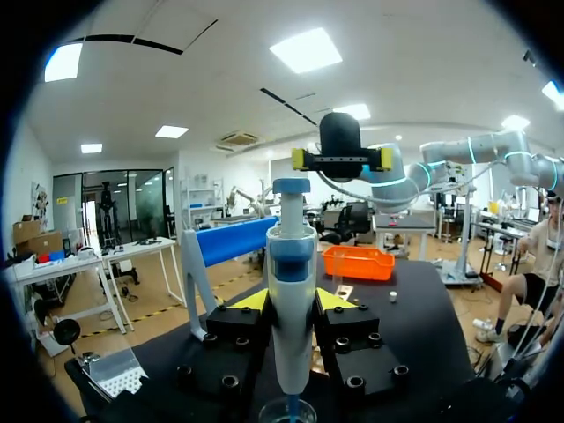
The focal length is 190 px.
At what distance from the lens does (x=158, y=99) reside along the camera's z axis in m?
1.69

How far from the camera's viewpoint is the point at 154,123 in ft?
7.74

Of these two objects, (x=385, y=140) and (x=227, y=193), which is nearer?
(x=385, y=140)

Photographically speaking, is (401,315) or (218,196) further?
(218,196)

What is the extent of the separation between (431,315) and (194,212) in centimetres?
502.9

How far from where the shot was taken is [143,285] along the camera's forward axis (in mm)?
1958

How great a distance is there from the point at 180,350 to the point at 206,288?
0.21 meters

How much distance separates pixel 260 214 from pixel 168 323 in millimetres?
2181

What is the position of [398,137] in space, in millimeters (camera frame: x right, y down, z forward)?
(2676, -2054, 3777)

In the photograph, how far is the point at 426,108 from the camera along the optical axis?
2193 millimetres

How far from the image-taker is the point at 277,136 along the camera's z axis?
427.7 centimetres

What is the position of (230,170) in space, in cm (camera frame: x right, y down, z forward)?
(-191.4, -157.1, 554.0)

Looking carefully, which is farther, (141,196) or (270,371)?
(141,196)

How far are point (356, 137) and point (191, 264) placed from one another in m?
0.34

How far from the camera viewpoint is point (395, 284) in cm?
58.8

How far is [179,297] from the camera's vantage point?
1.84 m

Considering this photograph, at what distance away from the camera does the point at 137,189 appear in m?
4.05

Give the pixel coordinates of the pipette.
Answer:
(290, 256)
